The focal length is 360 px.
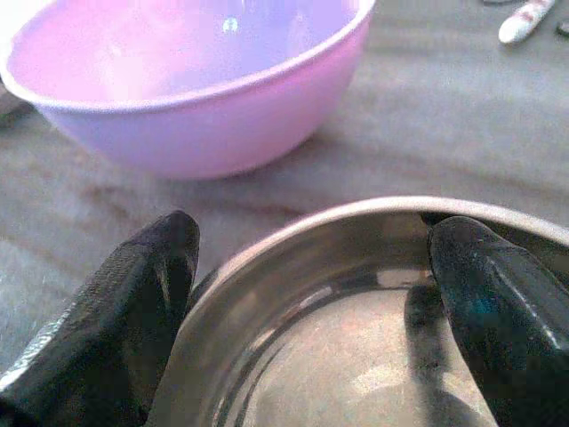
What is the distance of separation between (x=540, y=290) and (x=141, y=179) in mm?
158

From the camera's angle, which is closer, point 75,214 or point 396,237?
point 396,237

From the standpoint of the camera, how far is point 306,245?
11.1 cm

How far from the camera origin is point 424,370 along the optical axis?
0.102 metres

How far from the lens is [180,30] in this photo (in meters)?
0.193

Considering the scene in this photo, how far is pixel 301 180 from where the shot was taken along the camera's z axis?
15.4cm

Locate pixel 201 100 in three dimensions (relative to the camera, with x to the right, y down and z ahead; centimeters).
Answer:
(-2.2, -2.9, 9.5)

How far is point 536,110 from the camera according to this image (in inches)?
6.33

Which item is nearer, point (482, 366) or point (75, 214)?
point (482, 366)

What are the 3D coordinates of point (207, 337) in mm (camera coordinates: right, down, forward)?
(-21, 36, 101)

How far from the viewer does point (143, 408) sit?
67 mm

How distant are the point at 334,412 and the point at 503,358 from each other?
0.163 feet

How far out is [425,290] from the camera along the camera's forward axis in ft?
0.372

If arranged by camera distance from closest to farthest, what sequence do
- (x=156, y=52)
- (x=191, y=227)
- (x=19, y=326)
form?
1. (x=191, y=227)
2. (x=19, y=326)
3. (x=156, y=52)

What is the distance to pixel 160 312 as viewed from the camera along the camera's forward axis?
0.072m

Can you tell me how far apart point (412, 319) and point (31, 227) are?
16.3 cm

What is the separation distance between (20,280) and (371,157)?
0.152 meters

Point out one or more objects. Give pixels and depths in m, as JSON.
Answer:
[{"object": "steel bowl", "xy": [356, 348], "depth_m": 0.109}]
